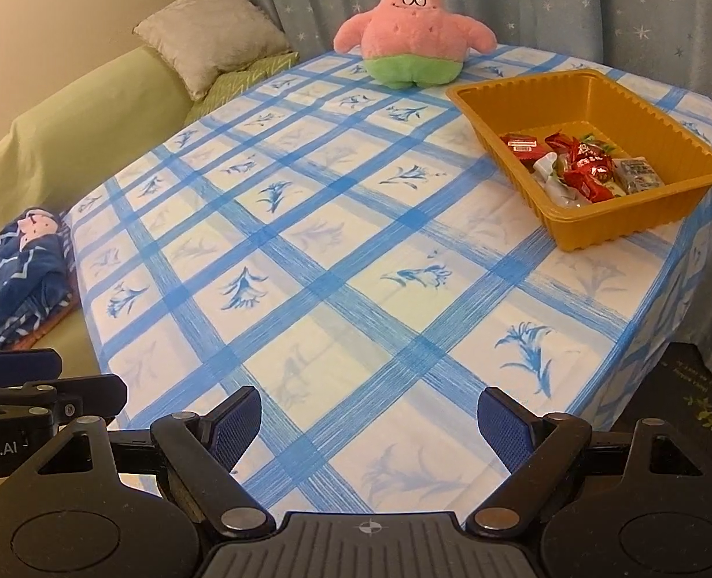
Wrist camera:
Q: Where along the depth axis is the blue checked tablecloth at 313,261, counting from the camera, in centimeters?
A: approximately 40.7 centimeters
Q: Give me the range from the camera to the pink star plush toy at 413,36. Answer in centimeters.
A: approximately 54.6 centimeters
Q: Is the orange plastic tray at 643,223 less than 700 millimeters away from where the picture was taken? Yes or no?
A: yes
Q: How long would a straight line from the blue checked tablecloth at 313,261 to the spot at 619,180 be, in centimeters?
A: approximately 32.1 centimeters
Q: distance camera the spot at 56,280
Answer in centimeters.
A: approximately 95.2 centimeters
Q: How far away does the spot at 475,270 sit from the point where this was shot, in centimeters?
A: approximately 35.3 centimeters
